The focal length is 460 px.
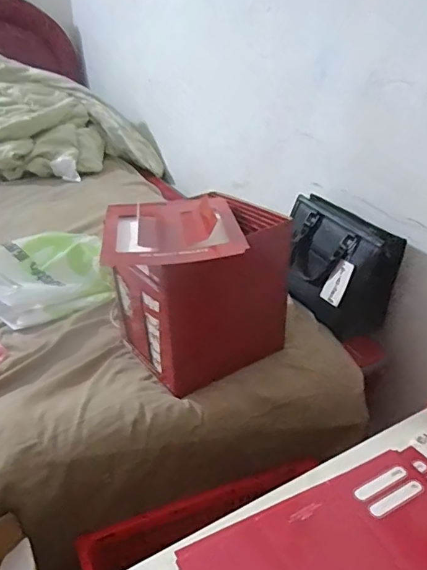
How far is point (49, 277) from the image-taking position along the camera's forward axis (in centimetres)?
98.9

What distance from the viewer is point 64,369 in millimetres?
767

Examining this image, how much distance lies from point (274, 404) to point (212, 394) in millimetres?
101

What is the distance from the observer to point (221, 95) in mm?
1412

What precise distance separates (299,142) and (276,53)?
202 mm

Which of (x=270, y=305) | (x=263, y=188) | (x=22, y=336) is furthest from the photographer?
(x=263, y=188)

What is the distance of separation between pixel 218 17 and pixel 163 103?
446mm

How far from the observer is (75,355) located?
810mm

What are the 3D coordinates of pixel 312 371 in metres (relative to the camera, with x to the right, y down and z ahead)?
(0.165, 0.147, 0.778)

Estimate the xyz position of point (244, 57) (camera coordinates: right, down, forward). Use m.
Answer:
(0.073, -0.563, 1.247)

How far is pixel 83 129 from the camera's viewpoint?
1.657m

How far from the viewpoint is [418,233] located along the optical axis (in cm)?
90.5

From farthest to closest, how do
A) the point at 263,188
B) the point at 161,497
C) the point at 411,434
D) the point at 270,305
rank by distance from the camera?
1. the point at 263,188
2. the point at 270,305
3. the point at 161,497
4. the point at 411,434

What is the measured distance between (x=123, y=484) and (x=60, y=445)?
0.122 metres

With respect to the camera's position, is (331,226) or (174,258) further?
(331,226)

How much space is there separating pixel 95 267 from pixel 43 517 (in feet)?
1.770

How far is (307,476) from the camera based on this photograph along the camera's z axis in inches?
18.55

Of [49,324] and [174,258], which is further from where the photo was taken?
[49,324]

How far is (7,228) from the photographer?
128.6 centimetres

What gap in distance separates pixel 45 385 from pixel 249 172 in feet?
2.946

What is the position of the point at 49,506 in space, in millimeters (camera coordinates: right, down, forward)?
(-236, 318, 618)

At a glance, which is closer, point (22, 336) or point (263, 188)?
point (22, 336)

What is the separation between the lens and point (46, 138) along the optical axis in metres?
1.596
